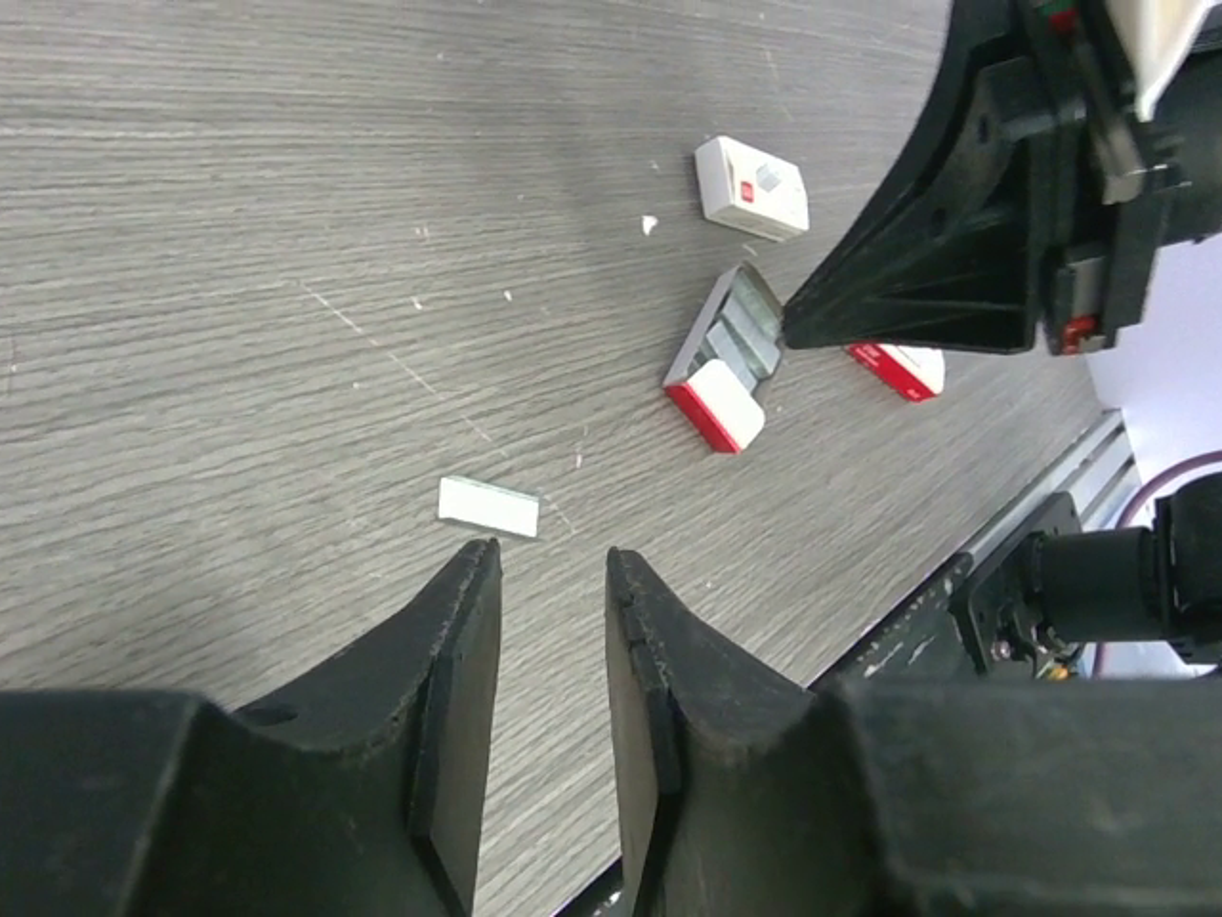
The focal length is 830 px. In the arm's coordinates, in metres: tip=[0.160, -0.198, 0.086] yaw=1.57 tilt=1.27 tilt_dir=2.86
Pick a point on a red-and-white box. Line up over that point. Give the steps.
Red-and-white box: pixel (728, 358)
Where the gripper would land: (346, 602)
Gap right in the picture ≈ 0.138 m
Gap up in the picture ≈ 0.100 m
Picture right, in the arm's axes = (cos(yaw), sin(yaw)) = (cos(1.57), sin(1.57)) = (0.001, 1.000)
Picture up, in the arm's axes = (-sin(yaw), cos(yaw)) = (-1.000, 0.001)
Move = gap right * picture right + gap up * picture up = 0.138 * (0.001, 1.000) + 0.100 * (-1.000, 0.001) = (-0.100, 0.138) m
Goal = tip + move = (0.160, -0.198) + (-0.100, 0.138) = (0.060, -0.060) m
Length of the move = sqrt((-0.100)^2 + 0.138^2) = 0.170 m
Already lined up (within 0.02 m)? 0.170 >= 0.02, so no
